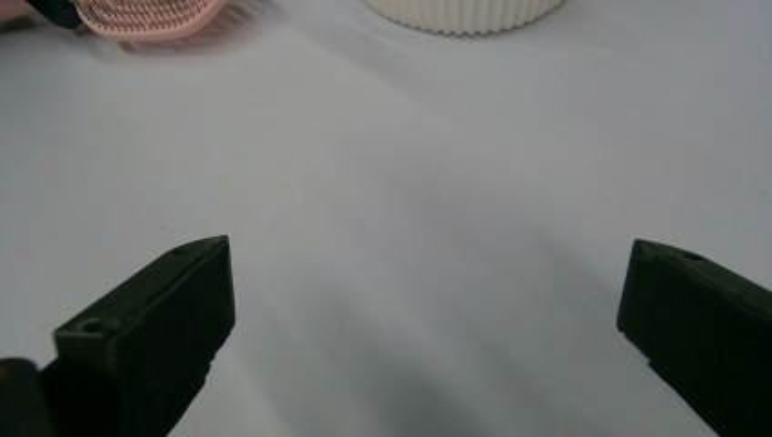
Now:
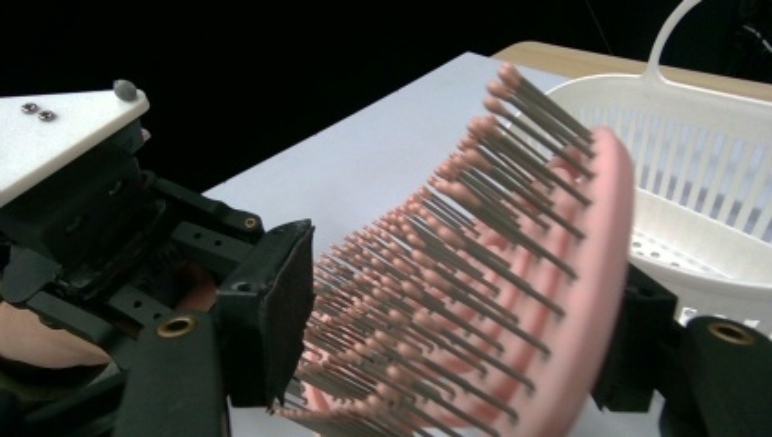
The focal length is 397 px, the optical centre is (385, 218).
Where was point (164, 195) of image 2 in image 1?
moved
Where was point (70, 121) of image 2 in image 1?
out of view
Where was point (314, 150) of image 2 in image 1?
out of view
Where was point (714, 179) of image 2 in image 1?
out of view
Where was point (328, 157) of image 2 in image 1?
out of view
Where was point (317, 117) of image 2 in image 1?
out of view
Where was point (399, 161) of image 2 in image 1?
out of view
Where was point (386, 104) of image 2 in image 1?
out of view
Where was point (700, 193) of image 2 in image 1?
out of view
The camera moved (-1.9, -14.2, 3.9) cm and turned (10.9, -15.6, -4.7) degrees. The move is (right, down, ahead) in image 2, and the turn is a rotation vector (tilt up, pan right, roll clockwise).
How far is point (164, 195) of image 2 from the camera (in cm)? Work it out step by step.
Match in image 1: it moved, so can't triangulate
Depth ≈ 17.5 cm
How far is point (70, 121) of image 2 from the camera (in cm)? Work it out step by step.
Match in image 1: out of view, so can't triangulate
Depth ≈ 12.8 cm
